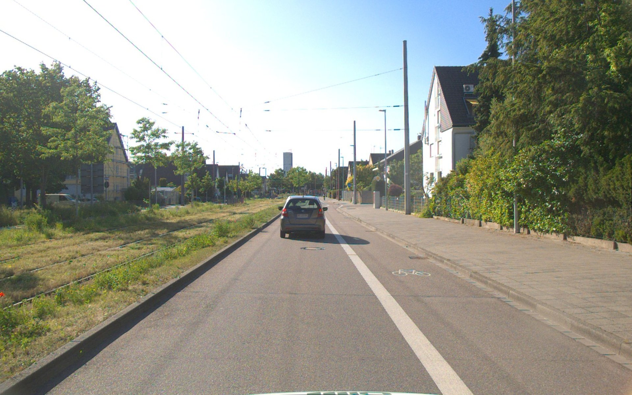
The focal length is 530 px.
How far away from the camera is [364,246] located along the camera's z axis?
16.7 meters

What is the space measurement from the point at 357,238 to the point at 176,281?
39.8 feet

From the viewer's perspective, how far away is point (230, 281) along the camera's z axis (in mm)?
9363

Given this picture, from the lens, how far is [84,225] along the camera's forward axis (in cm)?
2326

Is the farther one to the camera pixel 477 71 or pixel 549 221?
pixel 477 71

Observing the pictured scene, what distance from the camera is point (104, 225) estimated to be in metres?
25.4

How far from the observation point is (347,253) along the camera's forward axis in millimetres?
14455

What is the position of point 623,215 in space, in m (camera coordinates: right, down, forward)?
(7.40, 0.50, 13.01)

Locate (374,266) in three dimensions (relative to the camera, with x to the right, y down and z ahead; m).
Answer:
(1.18, 1.52, 11.73)

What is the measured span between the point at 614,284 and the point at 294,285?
5.14 metres

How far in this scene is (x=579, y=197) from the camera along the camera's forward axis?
14.5 meters

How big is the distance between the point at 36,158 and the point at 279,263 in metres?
30.0

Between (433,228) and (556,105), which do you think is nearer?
(556,105)

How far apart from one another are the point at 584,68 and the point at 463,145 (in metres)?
33.6

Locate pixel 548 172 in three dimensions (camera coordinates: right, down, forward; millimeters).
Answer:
(6531, -582, 15284)

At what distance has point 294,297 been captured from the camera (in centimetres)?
803

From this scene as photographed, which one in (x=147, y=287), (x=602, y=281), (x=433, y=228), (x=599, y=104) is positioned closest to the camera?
(x=147, y=287)

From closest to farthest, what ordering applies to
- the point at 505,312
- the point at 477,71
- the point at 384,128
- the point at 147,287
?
the point at 505,312 < the point at 147,287 < the point at 477,71 < the point at 384,128

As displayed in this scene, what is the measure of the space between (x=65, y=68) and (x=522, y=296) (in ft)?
124

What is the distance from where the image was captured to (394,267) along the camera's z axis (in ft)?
38.7

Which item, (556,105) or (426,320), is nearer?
(426,320)

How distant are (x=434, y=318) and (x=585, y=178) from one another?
9223 mm

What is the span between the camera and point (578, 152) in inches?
583
